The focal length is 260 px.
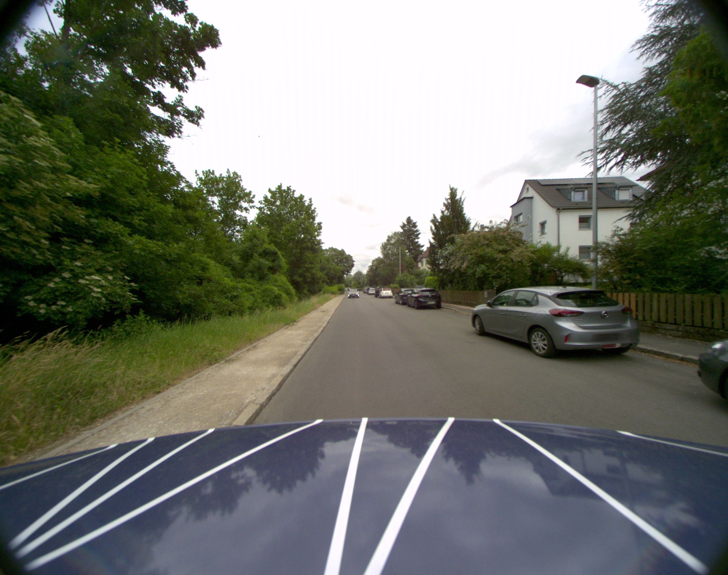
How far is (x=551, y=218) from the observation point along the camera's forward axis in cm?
2406

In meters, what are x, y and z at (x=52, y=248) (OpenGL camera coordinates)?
(-5.95, 0.79, -4.86)

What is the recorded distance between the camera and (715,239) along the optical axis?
5.90 metres

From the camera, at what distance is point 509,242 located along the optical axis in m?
14.6

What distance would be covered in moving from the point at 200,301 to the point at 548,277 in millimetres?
23133

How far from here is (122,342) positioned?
585 cm

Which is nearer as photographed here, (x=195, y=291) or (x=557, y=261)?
(x=195, y=291)

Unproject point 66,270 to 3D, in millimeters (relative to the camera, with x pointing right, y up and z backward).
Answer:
(-5607, 373, -4793)

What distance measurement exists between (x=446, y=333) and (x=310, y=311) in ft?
32.2

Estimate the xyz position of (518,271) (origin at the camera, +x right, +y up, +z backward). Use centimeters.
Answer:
(865, 107, -1447)

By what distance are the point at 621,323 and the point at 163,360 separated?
28.1 ft

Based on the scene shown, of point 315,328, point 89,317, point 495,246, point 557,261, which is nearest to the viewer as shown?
point 89,317

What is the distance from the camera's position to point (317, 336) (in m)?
8.87

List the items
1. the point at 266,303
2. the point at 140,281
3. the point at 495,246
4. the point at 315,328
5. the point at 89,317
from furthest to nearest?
the point at 266,303, the point at 495,246, the point at 315,328, the point at 140,281, the point at 89,317

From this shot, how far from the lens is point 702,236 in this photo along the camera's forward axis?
6760 millimetres

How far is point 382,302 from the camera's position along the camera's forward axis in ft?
86.2

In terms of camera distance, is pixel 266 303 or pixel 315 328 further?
pixel 266 303

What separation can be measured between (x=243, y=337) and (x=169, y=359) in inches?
90.5

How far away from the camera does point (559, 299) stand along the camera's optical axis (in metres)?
5.10

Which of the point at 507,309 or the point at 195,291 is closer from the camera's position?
the point at 507,309

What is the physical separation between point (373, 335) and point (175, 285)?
6272mm

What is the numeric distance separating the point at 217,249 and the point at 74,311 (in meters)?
15.4

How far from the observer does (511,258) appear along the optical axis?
1428cm
